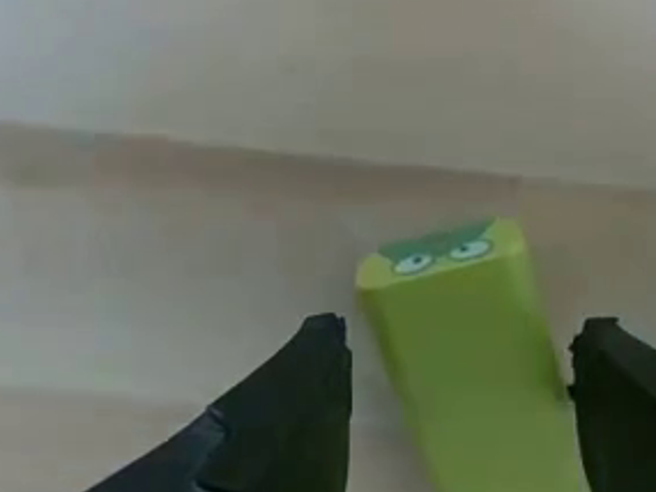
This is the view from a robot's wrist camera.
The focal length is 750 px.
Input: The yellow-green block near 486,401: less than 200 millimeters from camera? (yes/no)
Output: yes
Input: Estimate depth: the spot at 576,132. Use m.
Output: 0.106 meters
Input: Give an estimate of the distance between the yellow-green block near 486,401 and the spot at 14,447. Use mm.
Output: 88 millimeters
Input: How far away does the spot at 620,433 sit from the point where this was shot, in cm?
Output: 8.3 centimeters
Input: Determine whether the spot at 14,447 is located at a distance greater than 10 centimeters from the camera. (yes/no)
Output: yes
